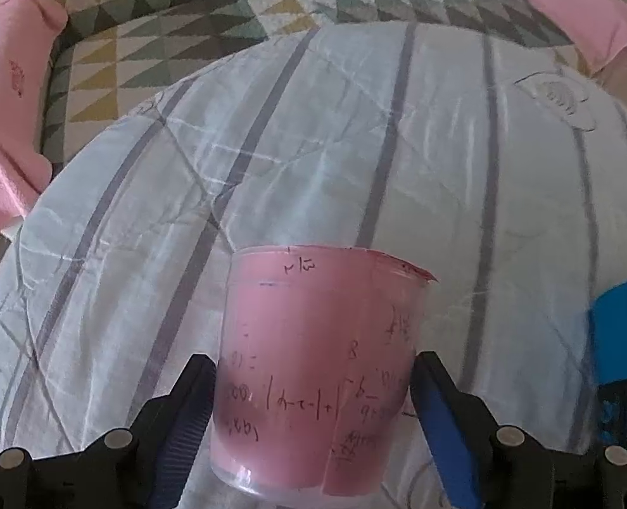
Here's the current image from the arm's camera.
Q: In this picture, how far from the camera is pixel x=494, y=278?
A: 6.7 in.
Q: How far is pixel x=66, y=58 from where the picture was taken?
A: 28.7 in.
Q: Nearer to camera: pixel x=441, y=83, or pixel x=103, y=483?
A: Pixel x=103, y=483.
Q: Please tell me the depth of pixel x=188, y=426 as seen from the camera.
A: 3.5 in.
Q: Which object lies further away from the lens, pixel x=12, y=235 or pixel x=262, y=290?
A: Pixel x=12, y=235.
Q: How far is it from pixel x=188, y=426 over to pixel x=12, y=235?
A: 29.6 in.
